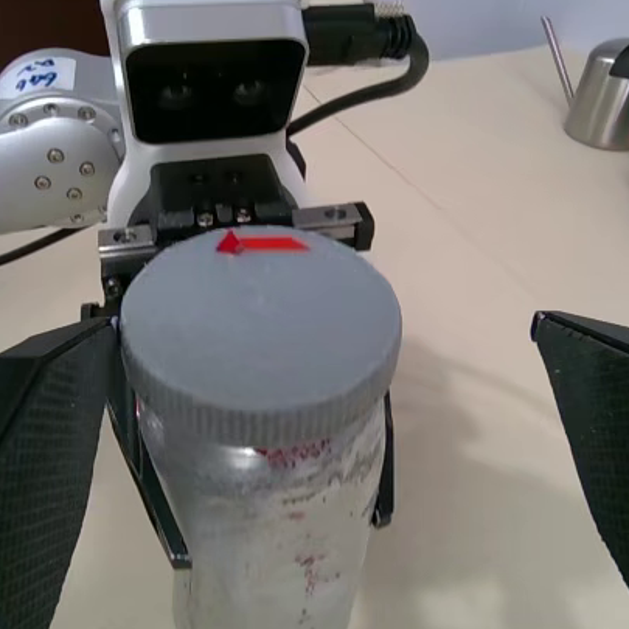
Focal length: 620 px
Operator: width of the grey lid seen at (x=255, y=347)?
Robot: 4.3 cm.
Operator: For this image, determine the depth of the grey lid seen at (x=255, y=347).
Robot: 9.2 cm.
